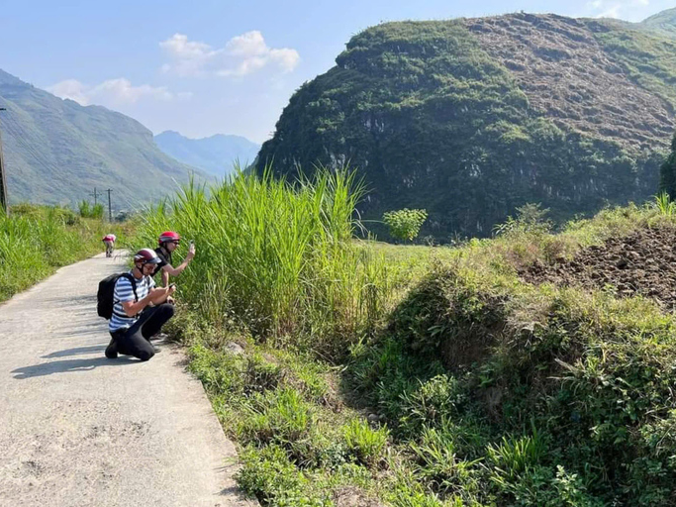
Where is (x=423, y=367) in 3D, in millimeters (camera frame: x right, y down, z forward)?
(793, 1063, 4968)

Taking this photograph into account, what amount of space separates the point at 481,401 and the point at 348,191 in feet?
11.6

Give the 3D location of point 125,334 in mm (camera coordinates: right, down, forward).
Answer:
(-2121, 805, 5415)

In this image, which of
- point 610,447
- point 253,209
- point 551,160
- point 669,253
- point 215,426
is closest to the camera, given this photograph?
point 610,447

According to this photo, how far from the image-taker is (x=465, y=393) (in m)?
4.23

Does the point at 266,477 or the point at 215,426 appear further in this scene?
the point at 215,426

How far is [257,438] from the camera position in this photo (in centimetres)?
369

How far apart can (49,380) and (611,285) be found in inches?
196

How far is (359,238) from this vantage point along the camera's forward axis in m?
7.22

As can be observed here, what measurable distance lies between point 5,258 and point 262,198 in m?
8.24

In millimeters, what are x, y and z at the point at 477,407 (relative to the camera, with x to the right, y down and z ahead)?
(1067, 1176, 4069)

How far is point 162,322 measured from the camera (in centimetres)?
576

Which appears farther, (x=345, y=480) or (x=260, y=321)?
(x=260, y=321)

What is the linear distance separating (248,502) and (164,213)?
249 inches

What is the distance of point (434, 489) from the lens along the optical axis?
132 inches

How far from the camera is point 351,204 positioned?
6.78 m

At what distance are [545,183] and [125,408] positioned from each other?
263ft

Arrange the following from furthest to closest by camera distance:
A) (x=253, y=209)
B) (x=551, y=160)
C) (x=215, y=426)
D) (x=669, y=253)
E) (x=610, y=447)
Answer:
1. (x=551, y=160)
2. (x=253, y=209)
3. (x=669, y=253)
4. (x=215, y=426)
5. (x=610, y=447)

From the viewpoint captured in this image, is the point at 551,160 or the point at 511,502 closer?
the point at 511,502

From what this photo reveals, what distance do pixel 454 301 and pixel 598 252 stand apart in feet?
6.96

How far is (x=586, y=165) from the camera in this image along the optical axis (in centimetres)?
7532

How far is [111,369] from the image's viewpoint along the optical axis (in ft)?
17.0

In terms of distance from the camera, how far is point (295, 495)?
116 inches
